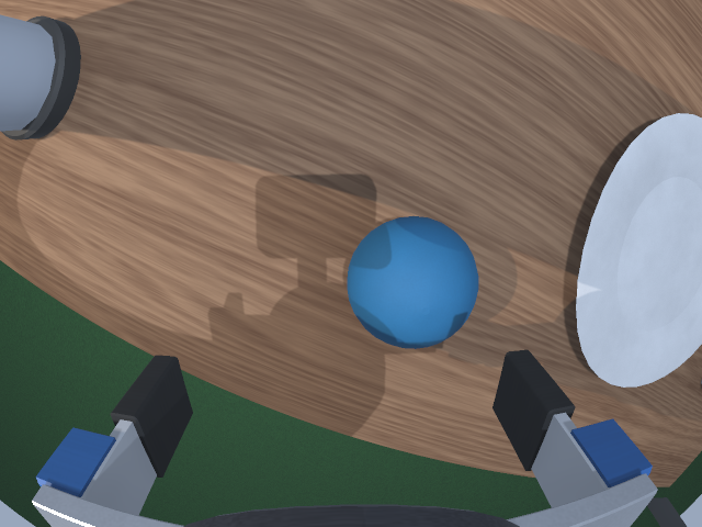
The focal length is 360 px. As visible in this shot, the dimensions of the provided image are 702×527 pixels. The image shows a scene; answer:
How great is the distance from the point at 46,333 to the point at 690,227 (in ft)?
6.456

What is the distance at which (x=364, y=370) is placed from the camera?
236 mm

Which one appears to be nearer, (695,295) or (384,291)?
(384,291)

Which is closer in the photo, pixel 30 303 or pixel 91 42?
pixel 91 42

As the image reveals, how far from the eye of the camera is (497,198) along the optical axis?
0.655 feet

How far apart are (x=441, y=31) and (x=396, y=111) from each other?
56 mm

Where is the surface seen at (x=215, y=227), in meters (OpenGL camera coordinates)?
(-0.081, 0.021, -0.204)

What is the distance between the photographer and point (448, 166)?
194 millimetres

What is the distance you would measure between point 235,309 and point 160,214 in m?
0.077

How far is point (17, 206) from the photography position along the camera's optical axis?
19.5 cm

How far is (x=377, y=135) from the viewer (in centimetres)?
18.9

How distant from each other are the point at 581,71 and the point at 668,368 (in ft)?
0.873

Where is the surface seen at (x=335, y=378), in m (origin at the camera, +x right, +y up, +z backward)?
(-0.011, -0.079, -0.238)

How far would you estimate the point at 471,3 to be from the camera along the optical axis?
0.533ft

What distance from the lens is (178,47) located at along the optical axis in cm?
16.9

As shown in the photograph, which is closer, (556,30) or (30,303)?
(556,30)

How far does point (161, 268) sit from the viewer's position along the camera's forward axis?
21.2 cm
